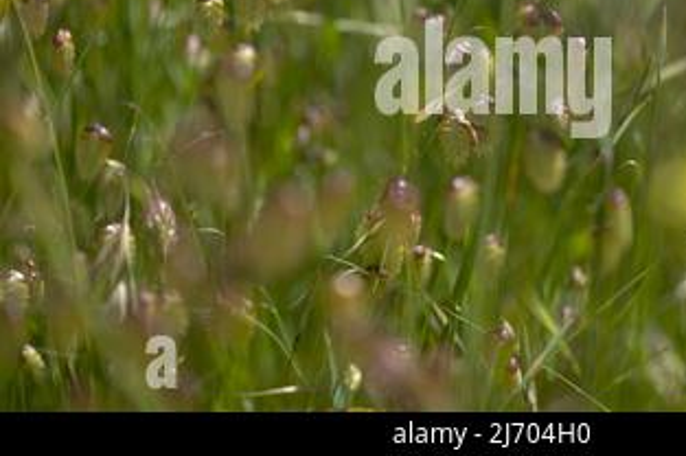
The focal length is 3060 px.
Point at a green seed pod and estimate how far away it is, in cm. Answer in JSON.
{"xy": [393, 226], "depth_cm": 50.0}
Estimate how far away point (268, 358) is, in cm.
56.7
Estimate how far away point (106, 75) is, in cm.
60.2
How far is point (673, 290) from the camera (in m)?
0.59
